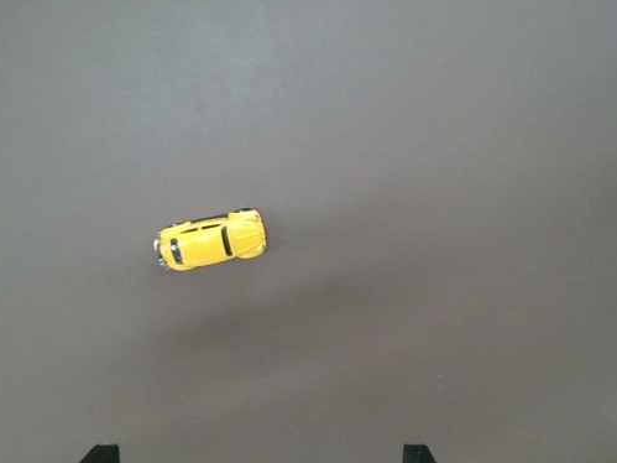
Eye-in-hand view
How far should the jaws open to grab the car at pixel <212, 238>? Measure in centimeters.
Just about 4 cm.

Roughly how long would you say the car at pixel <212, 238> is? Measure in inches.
Probably 4 in.

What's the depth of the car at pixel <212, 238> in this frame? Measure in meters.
Looks like 0.46 m.

